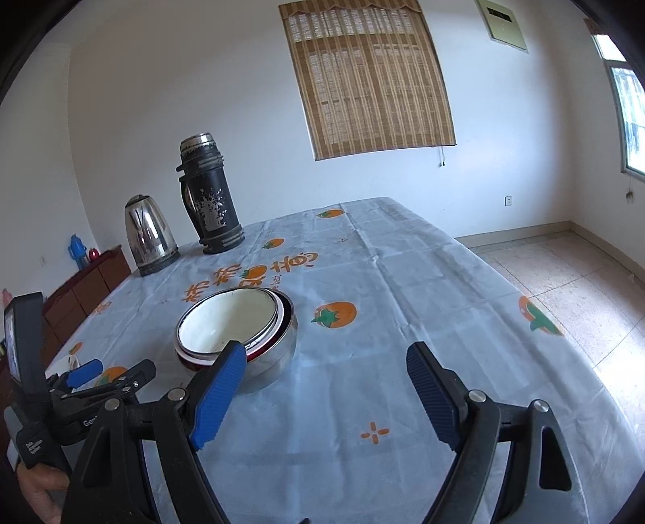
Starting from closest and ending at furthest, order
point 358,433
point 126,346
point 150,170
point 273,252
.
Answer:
point 358,433 → point 126,346 → point 273,252 → point 150,170

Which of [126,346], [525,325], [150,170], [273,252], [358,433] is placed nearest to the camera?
[358,433]

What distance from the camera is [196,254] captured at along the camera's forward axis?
0.68 metres

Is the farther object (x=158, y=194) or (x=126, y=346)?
(x=158, y=194)

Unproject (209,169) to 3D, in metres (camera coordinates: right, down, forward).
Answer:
(-0.296, -0.278, 0.543)

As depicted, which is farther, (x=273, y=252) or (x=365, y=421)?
(x=273, y=252)

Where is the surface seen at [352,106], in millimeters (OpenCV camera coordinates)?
(210, -1295, 1549)

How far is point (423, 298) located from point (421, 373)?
221 mm

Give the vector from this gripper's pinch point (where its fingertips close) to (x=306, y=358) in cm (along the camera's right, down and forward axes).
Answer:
(-2.1, 5.0, 12.3)

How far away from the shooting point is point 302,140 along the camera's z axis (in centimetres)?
164.4

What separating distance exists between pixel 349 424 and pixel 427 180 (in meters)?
2.03

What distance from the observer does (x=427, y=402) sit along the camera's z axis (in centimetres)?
8.6

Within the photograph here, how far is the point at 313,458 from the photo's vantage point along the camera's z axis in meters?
0.15

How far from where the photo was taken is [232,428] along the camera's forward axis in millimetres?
185

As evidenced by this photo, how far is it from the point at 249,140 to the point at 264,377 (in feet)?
6.19

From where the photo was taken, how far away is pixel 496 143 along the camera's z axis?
62.71 inches

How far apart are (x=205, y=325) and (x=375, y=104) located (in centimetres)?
195.3

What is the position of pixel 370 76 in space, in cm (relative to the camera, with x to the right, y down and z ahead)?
(34.9, -154.1, 141.8)

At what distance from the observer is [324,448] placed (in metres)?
0.16

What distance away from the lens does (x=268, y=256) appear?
0.53 m

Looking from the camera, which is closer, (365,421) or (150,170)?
(365,421)

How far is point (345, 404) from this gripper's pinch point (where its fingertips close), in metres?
0.10

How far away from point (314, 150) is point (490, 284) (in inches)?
69.12

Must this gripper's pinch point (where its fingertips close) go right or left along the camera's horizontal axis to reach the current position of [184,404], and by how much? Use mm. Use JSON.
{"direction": "left", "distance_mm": 51}

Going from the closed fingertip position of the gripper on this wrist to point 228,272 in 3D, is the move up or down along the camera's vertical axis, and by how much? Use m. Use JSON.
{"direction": "up", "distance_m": 0.046}

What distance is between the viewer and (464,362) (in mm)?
199

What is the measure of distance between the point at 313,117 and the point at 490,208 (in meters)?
1.76
